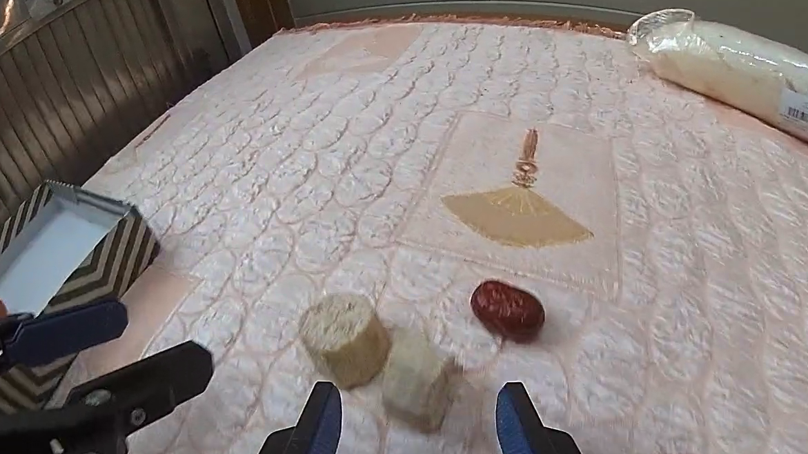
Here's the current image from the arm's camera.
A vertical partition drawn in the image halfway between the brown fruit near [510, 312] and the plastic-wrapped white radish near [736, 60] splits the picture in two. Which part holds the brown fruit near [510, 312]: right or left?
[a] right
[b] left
[b]

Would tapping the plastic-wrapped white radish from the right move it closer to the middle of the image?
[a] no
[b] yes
[b]

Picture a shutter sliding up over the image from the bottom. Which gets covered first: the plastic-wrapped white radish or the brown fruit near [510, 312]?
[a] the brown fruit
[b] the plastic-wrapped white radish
[a]

